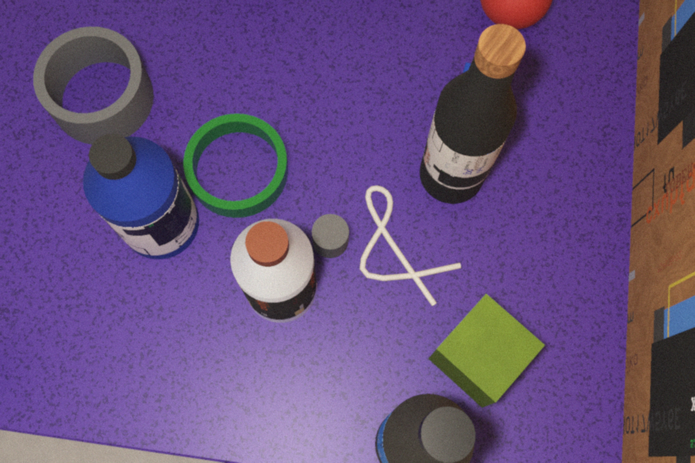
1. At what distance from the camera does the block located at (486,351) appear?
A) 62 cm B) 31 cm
A)
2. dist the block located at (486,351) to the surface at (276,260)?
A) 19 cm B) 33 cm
A)
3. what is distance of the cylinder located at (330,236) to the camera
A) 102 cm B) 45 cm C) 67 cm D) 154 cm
C)
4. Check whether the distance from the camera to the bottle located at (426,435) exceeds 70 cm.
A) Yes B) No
B)
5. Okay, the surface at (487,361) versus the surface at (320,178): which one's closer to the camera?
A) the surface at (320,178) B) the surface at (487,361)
B)
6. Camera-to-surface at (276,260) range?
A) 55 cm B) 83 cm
A)
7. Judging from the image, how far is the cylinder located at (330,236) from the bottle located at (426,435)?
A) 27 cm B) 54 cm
A)
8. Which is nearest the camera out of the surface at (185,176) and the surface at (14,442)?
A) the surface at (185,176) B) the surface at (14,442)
A)
